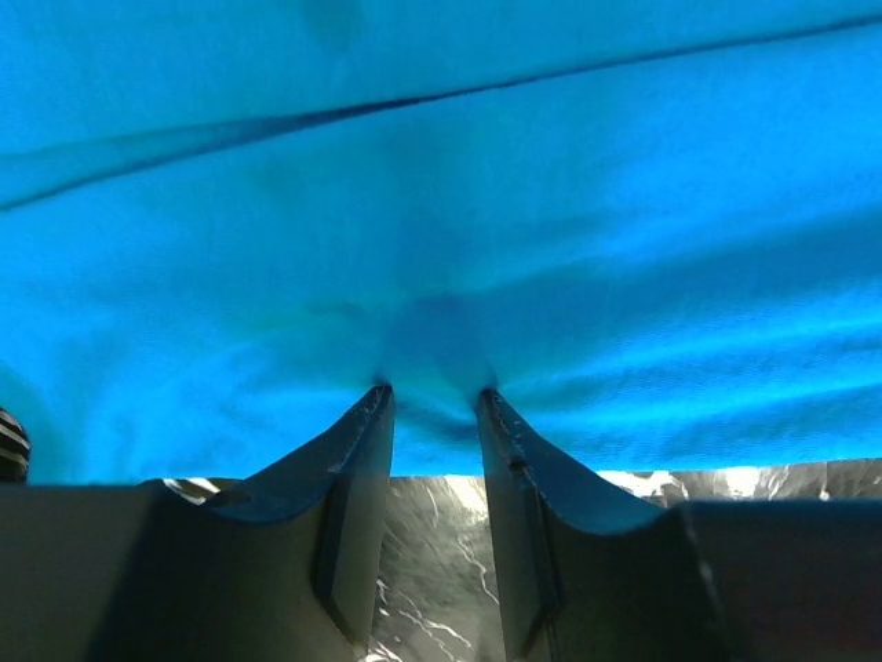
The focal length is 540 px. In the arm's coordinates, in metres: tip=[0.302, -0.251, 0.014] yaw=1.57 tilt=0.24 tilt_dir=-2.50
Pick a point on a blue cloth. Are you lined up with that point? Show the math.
Blue cloth: pixel (626, 233)
Going straight down, the gripper lands at: (437, 399)
Offset right in the picture: about 0.041 m
Offset up in the picture: about 0.054 m
Picture right, in the arm's axes = (cos(yaw), sin(yaw)) = (cos(1.57), sin(1.57)) = (0.001, 1.000)
Picture up, in the arm's axes = (-sin(yaw), cos(yaw)) = (-1.000, 0.001)
Move = offset right * picture right + offset up * picture up = 0.041 * (0.001, 1.000) + 0.054 * (-1.000, 0.001) = (-0.054, 0.041) m
Goal = tip + move = (0.302, -0.251) + (-0.054, 0.041) = (0.248, -0.210) m
Length of the move = sqrt((-0.054)^2 + 0.041^2) = 0.068 m
Lined up (within 0.02 m)? 0.068 >= 0.02, so no
